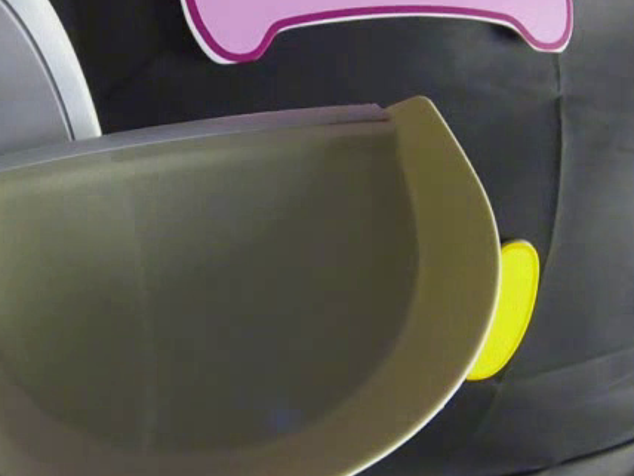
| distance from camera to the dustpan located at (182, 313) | 157mm. |
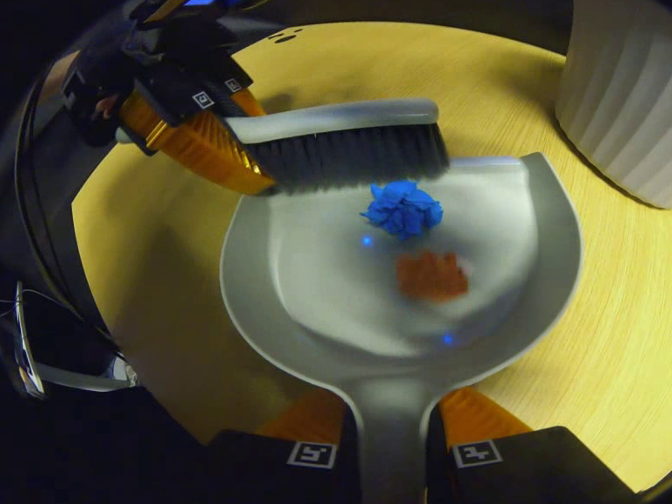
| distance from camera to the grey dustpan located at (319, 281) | 173mm. |
